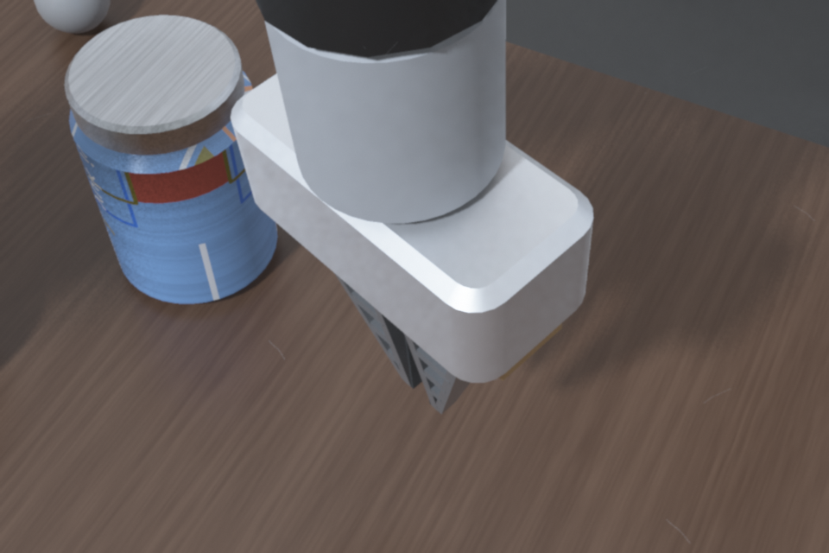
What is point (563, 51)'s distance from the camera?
157.0cm

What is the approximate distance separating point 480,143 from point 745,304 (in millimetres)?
277

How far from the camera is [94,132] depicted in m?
0.395

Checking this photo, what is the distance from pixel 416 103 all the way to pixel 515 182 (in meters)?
0.046

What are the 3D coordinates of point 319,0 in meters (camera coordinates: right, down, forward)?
(-0.017, -0.049, 0.189)

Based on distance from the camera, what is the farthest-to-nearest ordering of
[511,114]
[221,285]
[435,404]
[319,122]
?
[511,114], [221,285], [435,404], [319,122]

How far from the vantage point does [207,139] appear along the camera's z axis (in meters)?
0.405

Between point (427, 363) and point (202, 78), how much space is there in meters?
0.163

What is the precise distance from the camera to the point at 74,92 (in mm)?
399

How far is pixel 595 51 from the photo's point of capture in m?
1.569

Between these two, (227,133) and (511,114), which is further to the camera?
(511,114)

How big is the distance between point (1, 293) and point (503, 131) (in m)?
0.316

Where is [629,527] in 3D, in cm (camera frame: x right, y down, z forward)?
(8.2, 9.6, 40.7)

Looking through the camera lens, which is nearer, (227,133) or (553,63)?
(227,133)

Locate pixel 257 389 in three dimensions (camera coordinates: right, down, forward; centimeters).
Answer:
(-6.6, 4.7, 44.6)

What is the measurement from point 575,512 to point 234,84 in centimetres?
21.0

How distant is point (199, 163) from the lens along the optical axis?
1.323ft

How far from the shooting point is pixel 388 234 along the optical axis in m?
0.243

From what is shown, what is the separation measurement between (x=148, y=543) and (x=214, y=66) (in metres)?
0.184

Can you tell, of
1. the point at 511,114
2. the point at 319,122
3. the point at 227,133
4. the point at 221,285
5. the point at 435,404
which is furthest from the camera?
the point at 511,114

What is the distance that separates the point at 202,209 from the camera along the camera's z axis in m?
0.422

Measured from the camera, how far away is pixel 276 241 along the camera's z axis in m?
0.487

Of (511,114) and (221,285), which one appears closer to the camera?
(221,285)
